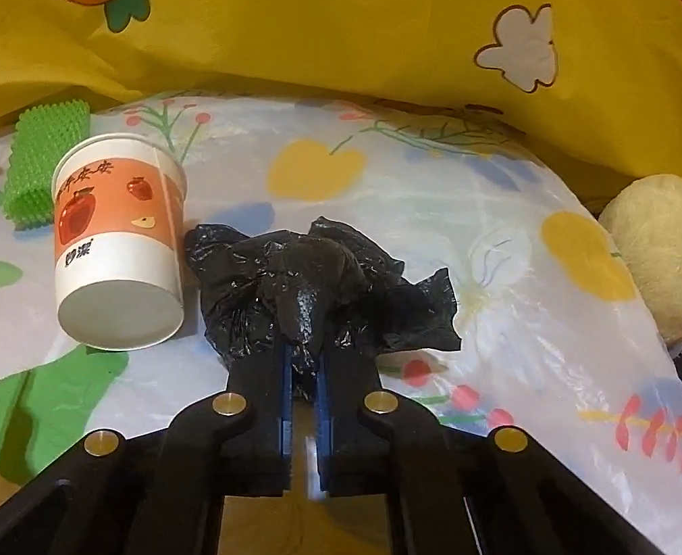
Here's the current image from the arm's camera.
**Which one's further back, the tipped paper cup seen at [118, 239] or the flowered sheet seen at [439, 199]?**
the flowered sheet

**What depth does the camera see the crumpled black plastic bag seen at [324, 283] at?**
0.114 m

**For my depth test, please say which of point [514, 318] and point [263, 503] is the farther object.**
point [514, 318]

